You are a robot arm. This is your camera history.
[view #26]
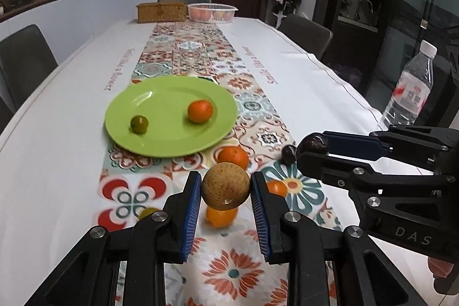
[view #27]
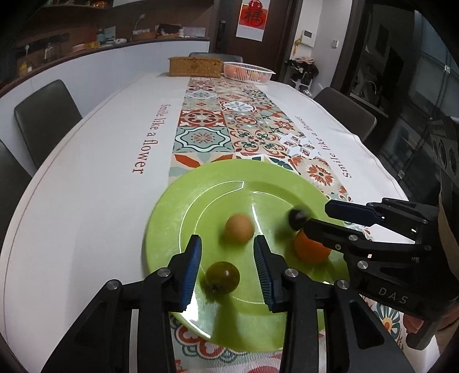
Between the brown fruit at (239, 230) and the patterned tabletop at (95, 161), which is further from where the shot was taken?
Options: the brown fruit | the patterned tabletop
the patterned tabletop
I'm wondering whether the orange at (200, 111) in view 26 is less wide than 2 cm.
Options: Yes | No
No
